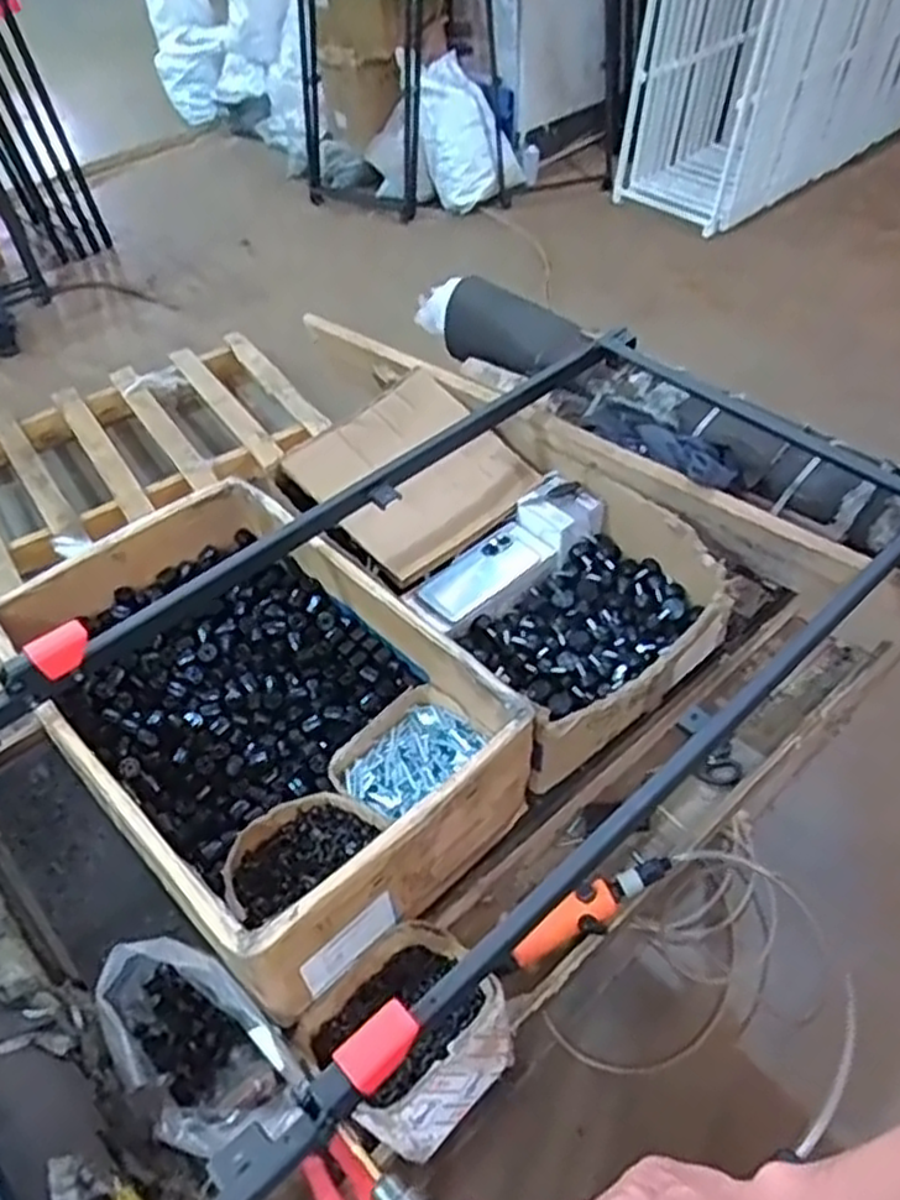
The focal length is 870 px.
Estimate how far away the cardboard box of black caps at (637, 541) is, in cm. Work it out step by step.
Opposite edges: (563, 455), (537, 796)
True size across the line of sight ≈ 41.3 cm
Size in pixels = sqrt((563 - 537)^2 + (796 - 455)^2) = 342 px
Distance from the camera = focal length * true size / size in pixels = 870 * 41.3 / 342 = 105.1 cm
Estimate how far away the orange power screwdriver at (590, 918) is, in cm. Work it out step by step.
Opposite edges: (512, 960), (670, 859)
True size across the line of sight ≈ 18.9 cm
Size in pixels = sqrt((670 - 512)^2 + (960 - 859)^2) = 188 px
Distance from the camera = focal length * true size / size in pixels = 870 * 18.9 / 188 = 87.5 cm
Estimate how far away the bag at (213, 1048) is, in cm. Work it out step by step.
Opposite edges: (149, 938), (276, 1137)
True size across the line of sight ≈ 20.6 cm
Size in pixels = sqrt((276 - 149)^2 + (1137 - 938)^2) = 236 px
Distance from the camera = focal length * true size / size in pixels = 870 * 20.6 / 236 = 75.9 cm
